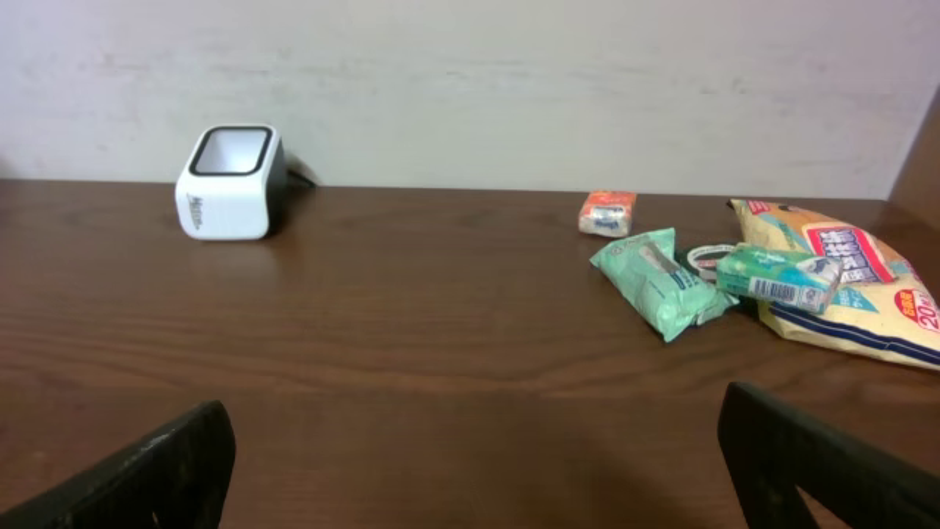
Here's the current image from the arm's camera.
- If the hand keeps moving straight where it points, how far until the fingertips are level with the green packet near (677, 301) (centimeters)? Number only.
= 24.8
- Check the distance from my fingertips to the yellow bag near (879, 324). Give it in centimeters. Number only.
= 39.3
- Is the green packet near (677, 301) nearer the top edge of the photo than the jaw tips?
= yes
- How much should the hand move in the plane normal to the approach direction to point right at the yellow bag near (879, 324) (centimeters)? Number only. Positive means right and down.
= (30.1, 11.3)
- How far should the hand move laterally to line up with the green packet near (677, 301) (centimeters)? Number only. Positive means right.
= 16.1
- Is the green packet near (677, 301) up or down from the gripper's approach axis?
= down
